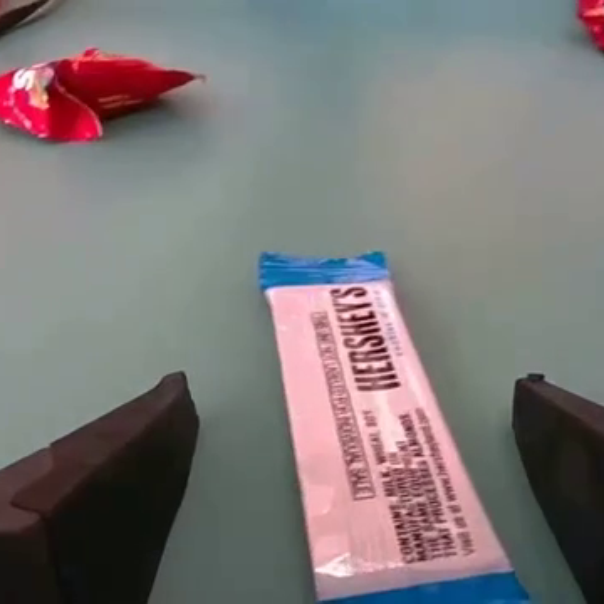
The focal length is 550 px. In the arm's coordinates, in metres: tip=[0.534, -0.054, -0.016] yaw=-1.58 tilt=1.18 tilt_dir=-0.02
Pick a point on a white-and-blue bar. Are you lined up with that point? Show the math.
White-and-blue bar: at (381, 433)
Spot straight below the gripper: (355, 402)
Gap right in the image ≈ 0.004 m
Gap up in the image ≈ -0.009 m
Image right, in the arm's axes = (cos(yaw), sin(yaw)) = (cos(-1.58), sin(-1.58)) = (-0.009, -1.000)
Image up, in the arm's axes = (-sin(yaw), cos(yaw)) = (1.000, -0.009)
Move = gap right * image right + gap up * image up = 0.004 * (-0.009, -1.000) + (-0.009) * (1.000, -0.009) = (-0.009, -0.004) m
Goal = tip + move = (0.534, -0.054) + (-0.009, -0.004) = (0.525, -0.058) m
Length of the move = sqrt((-0.009)^2 + (-0.004)^2) = 0.010 m
Lined up (within 0.02 m)? 0.010 < 0.02, so yes
